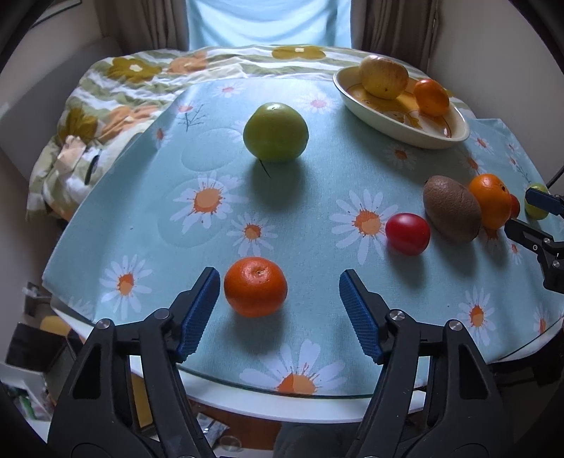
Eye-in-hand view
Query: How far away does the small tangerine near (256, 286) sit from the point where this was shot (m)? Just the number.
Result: 0.109
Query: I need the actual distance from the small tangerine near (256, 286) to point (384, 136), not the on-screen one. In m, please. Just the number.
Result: 0.216
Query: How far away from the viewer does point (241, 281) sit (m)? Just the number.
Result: 0.110
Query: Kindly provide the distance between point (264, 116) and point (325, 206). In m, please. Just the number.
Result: 0.087
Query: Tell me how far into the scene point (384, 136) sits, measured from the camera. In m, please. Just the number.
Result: 0.219
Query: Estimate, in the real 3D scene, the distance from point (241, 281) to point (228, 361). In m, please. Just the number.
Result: 0.056
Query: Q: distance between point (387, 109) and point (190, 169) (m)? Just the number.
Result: 0.258
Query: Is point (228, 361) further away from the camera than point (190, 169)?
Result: no
